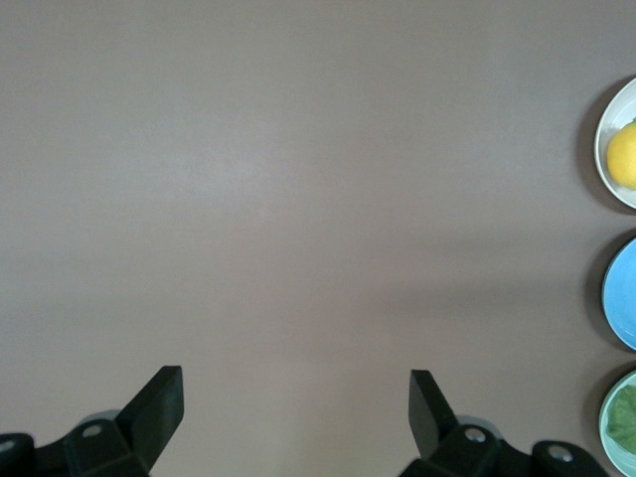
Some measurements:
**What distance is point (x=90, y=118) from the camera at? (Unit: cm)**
About 56.0 cm from the camera.

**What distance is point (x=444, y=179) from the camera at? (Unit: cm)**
About 55.0 cm from the camera.

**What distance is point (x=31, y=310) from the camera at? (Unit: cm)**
About 61.0 cm from the camera.

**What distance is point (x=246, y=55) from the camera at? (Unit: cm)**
About 54.0 cm from the camera.

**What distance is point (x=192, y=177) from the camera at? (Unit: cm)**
About 56.8 cm from the camera.

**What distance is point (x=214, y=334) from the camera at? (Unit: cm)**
About 60.2 cm from the camera.

